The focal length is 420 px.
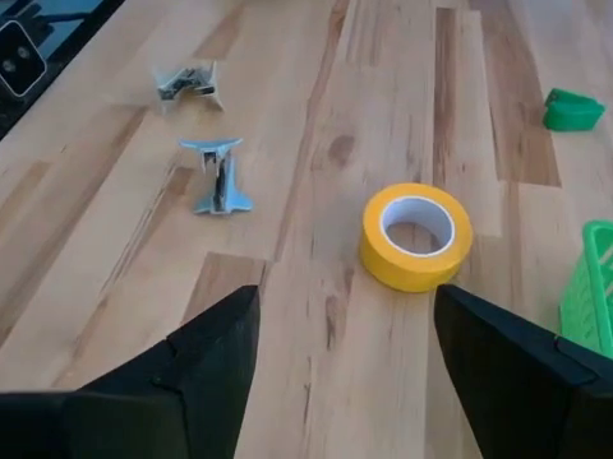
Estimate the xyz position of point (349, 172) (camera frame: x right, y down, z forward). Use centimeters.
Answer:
(3.0, -4.0, 29.0)

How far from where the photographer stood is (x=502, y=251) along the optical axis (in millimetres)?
251

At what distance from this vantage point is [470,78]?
350 mm

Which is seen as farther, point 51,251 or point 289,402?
point 51,251

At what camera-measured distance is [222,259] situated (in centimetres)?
25.2

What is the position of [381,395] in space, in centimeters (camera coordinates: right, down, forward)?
(3.7, 8.3, 20.6)

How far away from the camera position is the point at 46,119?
0.325m

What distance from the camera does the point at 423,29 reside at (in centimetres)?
39.3

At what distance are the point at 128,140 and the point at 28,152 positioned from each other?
0.072m

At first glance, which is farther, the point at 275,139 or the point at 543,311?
the point at 275,139

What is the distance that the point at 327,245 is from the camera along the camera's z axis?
0.256 metres

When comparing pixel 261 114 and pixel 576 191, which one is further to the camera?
pixel 261 114

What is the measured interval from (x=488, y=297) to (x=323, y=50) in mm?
262

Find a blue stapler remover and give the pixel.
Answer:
(213, 176)

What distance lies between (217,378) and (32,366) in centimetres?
19.8

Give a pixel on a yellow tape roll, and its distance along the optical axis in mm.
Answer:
(415,236), 258 mm

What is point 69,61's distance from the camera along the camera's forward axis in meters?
0.369

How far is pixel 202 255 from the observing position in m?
0.253

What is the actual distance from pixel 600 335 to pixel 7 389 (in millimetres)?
277
